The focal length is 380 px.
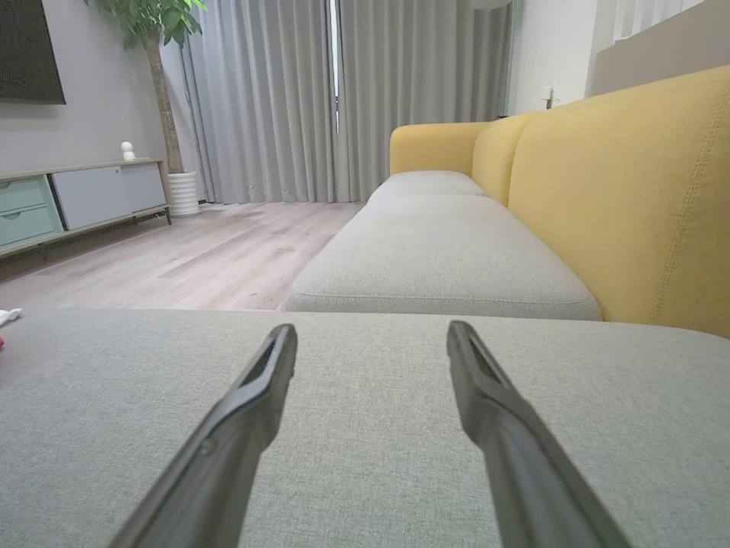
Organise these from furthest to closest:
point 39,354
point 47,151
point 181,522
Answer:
point 47,151 → point 39,354 → point 181,522

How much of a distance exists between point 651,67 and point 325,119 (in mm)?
2926

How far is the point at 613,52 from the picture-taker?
4.625 feet

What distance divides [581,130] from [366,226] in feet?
1.784

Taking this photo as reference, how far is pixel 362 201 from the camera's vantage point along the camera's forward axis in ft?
12.545

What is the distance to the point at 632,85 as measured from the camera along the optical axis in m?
1.264

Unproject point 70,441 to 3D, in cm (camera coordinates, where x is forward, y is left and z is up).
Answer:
(26.3, 21.9, -12.3)

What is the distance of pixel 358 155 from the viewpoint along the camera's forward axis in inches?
146.22

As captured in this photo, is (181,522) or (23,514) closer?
(181,522)

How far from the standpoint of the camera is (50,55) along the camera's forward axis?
2290 mm

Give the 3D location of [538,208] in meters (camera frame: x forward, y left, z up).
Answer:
(1.106, -0.507, 0.191)

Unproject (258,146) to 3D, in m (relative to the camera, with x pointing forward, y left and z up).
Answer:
(3.829, 1.063, 1.262)

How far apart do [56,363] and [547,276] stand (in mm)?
710

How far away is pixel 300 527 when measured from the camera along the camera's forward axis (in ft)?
0.648

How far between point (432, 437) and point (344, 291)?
16.46 inches

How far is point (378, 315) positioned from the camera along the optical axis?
0.486 meters

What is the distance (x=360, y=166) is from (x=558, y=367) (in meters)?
3.591

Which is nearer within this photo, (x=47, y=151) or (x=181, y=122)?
(x=47, y=151)

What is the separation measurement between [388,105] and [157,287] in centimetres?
270.4

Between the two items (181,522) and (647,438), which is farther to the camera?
(647,438)

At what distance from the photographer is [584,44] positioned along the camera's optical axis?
1627mm

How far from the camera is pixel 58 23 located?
2.431 metres

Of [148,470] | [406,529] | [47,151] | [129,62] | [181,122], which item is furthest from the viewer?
[181,122]
